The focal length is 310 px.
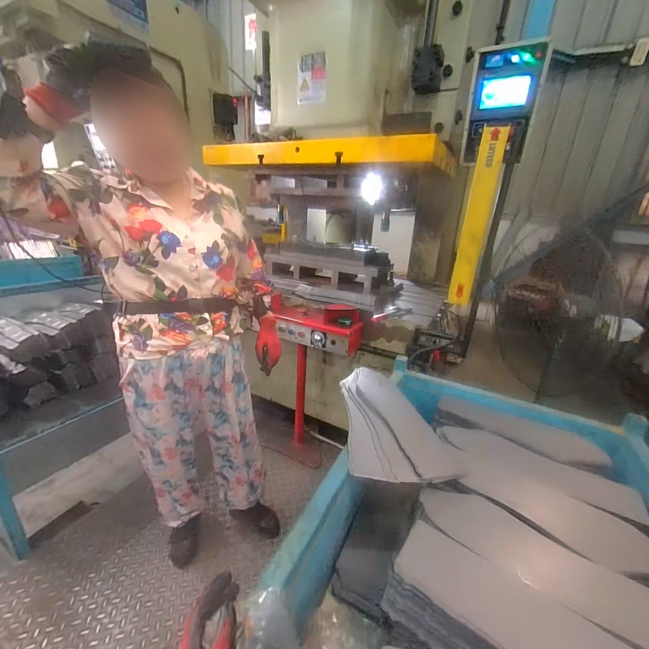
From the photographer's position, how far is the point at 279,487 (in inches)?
53.84

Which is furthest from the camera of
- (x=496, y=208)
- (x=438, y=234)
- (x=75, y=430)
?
(x=438, y=234)

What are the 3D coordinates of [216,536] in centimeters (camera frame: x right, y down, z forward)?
(-40.6, 79.5, 115.4)

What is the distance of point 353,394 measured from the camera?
36.07 inches

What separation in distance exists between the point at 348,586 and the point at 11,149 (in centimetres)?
107.8

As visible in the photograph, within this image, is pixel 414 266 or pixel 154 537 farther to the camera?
pixel 414 266

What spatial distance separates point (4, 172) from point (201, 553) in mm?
1218

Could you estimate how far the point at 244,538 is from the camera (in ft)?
3.740

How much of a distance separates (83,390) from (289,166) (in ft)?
4.326

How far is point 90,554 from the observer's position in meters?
1.054

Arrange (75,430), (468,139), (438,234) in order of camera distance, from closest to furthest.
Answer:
1. (75,430)
2. (468,139)
3. (438,234)

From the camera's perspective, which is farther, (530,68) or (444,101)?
(444,101)

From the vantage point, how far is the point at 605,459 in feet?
2.670

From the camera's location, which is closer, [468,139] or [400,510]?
[400,510]

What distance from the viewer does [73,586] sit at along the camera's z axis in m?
0.968

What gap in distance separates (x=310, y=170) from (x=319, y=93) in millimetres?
299

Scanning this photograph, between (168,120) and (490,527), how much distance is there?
3.970ft

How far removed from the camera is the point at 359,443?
760 mm

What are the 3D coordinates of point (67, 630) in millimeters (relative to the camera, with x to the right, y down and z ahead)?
(-735, 877, 881)

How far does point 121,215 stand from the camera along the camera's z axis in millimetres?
676

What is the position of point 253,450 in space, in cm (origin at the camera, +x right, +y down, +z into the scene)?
(-24.9, 44.4, 108.0)

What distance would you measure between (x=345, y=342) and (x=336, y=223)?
171.9 centimetres

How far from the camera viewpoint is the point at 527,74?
1075 mm
